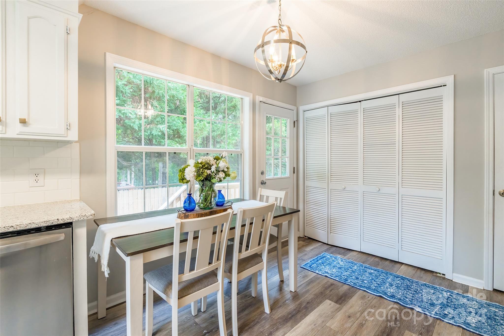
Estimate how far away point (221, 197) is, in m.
2.106
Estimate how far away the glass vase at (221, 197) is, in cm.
216.0
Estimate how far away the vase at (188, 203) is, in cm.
192.8
